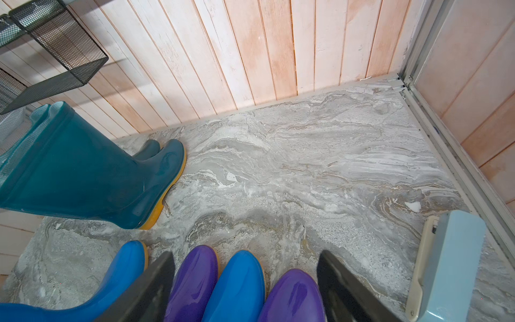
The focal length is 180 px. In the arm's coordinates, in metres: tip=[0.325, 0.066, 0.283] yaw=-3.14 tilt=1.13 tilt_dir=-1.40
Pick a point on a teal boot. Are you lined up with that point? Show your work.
Teal boot: pixel (68, 175)
Spot straight below the gripper: (296, 288)
Gap right in the image: about -0.329 m
Gap up in the image: about 0.138 m
Image right, in the arm's axes = (cos(yaw), sin(yaw)) = (cos(-3.14), sin(-3.14)) = (-1.000, -0.002)
Image up, in the arm's axes = (-sin(yaw), cos(yaw)) = (0.002, -1.000)
Move = gap right * image right + gap up * image up = -0.329 * (-1.000, -0.002) + 0.138 * (0.002, -1.000) = (0.329, -0.137) m
Goal = tip + move = (0.325, 0.066) + (0.329, -0.137) = (0.654, -0.071) m
Distance to move = sqrt(0.329^2 + (-0.137)^2) = 0.356 m
Lined up (within 0.02 m)? 0.356 >= 0.02, so no
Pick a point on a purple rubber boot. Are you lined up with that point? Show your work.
Purple rubber boot: pixel (197, 274)
Spot straight below the gripper: (296, 288)
Gap right in the image: about -0.167 m
Gap up in the image: about 0.019 m
Image right, in the arm's axes = (cos(yaw), sin(yaw)) = (cos(-3.14), sin(-3.14)) = (-1.000, -0.002)
Image up, in the arm's axes = (-sin(yaw), cos(yaw)) = (0.002, -1.000)
Move = gap right * image right + gap up * image up = -0.167 * (-1.000, -0.002) + 0.019 * (0.002, -1.000) = (0.167, -0.019) m
Goal = tip + move = (0.325, 0.066) + (0.167, -0.019) = (0.492, 0.047) m
Distance to move = sqrt(0.167^2 + (-0.019)^2) = 0.168 m
Lined up (within 0.02 m)? 0.168 >= 0.02, so no
